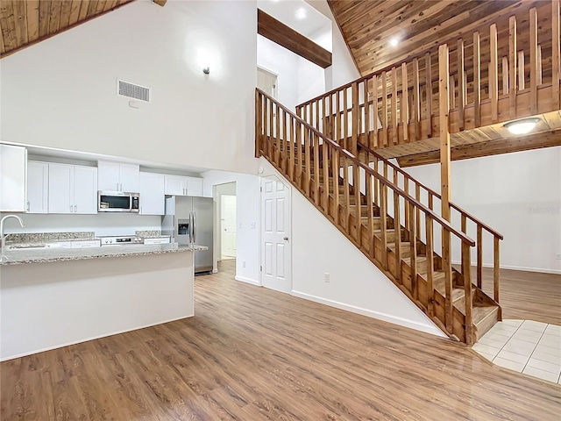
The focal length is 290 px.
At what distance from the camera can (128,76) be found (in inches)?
152

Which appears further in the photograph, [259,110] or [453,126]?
[259,110]

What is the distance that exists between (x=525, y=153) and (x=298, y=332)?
6.63 m

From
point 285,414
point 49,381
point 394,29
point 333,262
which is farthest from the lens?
point 394,29

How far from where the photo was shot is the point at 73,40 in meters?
3.47

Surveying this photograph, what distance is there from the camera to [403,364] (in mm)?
2455

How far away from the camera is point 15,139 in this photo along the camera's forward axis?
3.15 metres

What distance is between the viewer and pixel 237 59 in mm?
5066

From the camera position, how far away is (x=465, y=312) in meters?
2.89

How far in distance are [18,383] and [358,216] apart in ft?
11.6

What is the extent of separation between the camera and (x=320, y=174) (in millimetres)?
5098

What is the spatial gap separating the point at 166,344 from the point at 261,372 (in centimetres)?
113

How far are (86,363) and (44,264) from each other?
1059 millimetres

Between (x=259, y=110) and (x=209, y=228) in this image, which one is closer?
(x=259, y=110)

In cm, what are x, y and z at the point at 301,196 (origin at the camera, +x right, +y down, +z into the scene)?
(34, -21, 456)

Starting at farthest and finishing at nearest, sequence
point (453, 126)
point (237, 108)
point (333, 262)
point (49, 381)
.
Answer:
1. point (237, 108)
2. point (333, 262)
3. point (453, 126)
4. point (49, 381)

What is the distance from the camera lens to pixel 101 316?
10.2 ft

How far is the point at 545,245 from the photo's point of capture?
6.21 meters

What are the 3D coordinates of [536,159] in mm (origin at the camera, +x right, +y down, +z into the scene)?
(5489, -1101, 6258)

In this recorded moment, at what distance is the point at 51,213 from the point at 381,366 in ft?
18.5

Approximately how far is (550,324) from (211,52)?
592 centimetres

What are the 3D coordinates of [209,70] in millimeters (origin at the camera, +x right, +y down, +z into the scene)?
(-1149, -2248, 4684)

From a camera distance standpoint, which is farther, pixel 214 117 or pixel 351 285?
pixel 214 117
